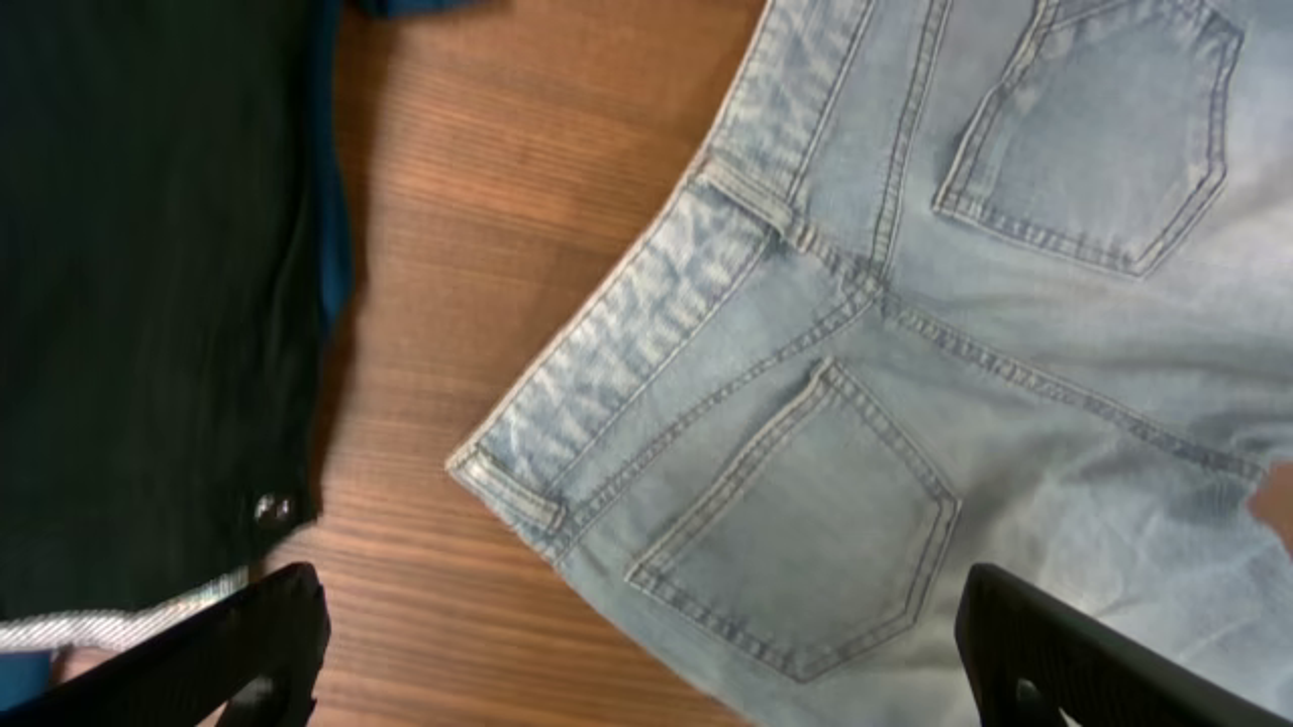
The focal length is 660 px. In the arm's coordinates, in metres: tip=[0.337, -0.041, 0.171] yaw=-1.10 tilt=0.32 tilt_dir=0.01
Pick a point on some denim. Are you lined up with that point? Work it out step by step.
Denim: pixel (918, 364)
Going straight down, the gripper lands at: (582, 370)
Offset right in the image ≈ 0.153 m
Offset up in the image ≈ 0.000 m
Image right, in the arm's axes = (cos(yaw), sin(yaw)) = (cos(-1.10), sin(-1.10)) = (0.454, -0.891)
Image up, in the arm's axes = (-sin(yaw), cos(yaw)) = (0.891, 0.454)
Move = offset right * image right + offset up * image up = 0.153 * (0.454, -0.891) + 0.000 * (0.891, 0.454) = (0.069, -0.136) m
Target = tip + move = (0.337, -0.041) + (0.069, -0.136) = (0.406, -0.177) m
Distance to move = sqrt(0.069^2 + (-0.136)^2) = 0.153 m
Lined up (within 0.02 m)? 0.153 >= 0.02, so no
